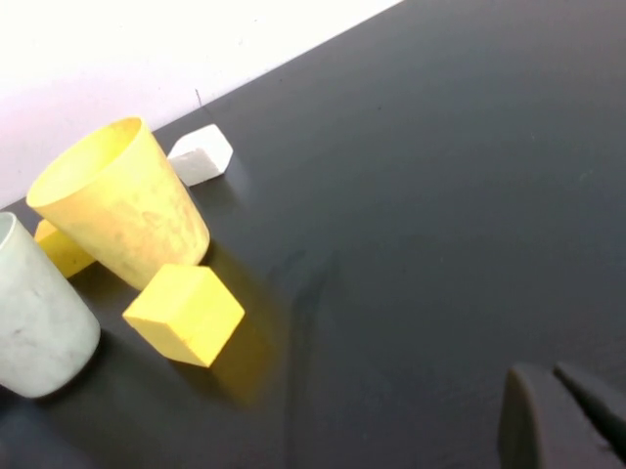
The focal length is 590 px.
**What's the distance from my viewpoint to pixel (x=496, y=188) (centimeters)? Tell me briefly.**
Seen from the camera, pixel (x=496, y=188) lies at a depth of 27.0 centimeters.

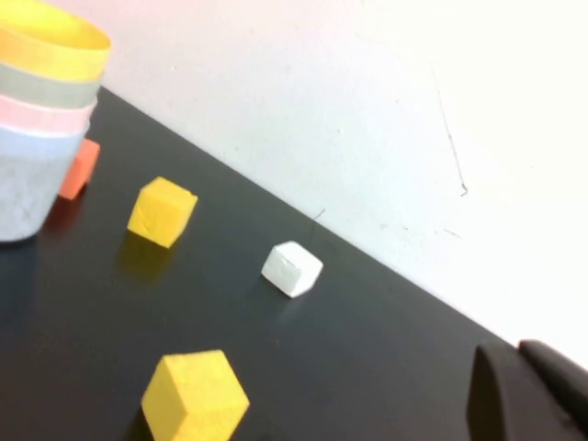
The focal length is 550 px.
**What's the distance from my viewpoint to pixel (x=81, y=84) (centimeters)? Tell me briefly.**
Seen from the camera, pixel (x=81, y=84) lies at a depth of 28.3 centimeters.

